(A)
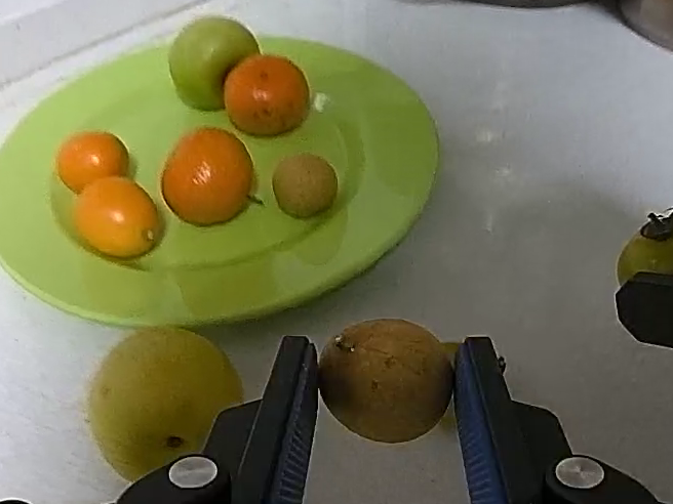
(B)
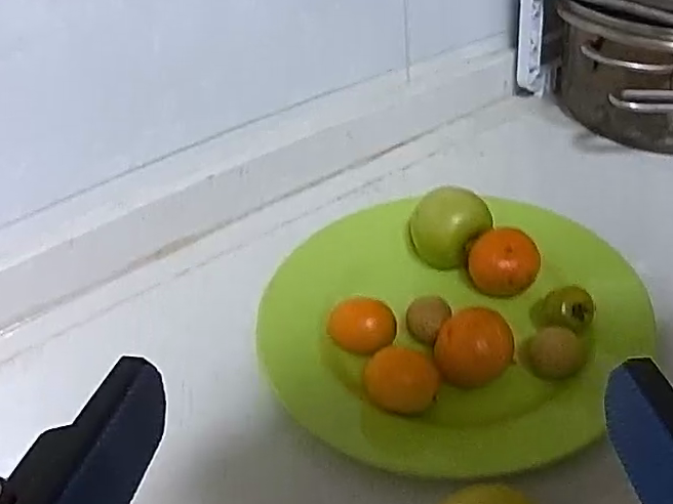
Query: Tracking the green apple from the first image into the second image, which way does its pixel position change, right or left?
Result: Right.
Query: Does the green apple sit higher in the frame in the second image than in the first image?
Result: No.
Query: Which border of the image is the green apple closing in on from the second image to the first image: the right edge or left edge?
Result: Left edge.
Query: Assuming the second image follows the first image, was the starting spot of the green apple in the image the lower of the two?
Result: No.
